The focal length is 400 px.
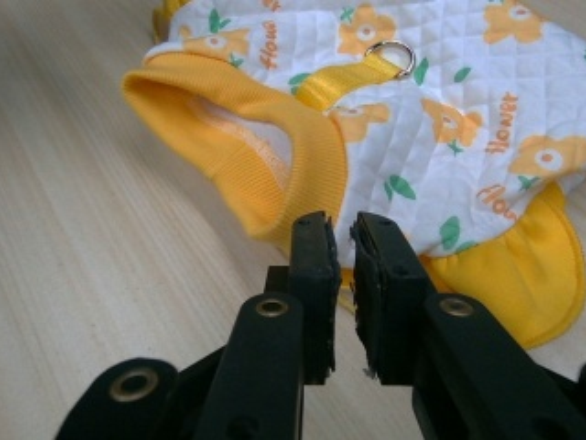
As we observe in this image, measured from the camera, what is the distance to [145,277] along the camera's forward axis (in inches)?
6.79

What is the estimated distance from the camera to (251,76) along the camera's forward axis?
7.21 inches

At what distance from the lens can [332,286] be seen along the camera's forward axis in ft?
0.249

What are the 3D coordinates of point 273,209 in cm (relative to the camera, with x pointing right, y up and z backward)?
(-0.7, 0.4, -15.3)

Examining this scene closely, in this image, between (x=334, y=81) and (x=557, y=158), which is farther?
(x=334, y=81)

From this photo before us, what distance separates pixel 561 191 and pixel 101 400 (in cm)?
17.1

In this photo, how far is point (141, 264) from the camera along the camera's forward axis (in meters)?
0.175

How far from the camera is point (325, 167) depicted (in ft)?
0.471

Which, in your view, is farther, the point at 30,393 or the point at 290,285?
the point at 30,393

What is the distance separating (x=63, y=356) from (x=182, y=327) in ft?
0.159

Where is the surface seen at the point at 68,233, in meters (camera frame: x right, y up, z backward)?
(-0.103, -0.006, -0.185)

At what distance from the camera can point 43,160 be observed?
0.676ft

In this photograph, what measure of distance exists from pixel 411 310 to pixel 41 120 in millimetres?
227

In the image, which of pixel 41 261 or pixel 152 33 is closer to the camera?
pixel 41 261

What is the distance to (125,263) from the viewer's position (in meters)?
0.176

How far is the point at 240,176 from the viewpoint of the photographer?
16.2 centimetres

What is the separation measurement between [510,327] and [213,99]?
14.6 cm
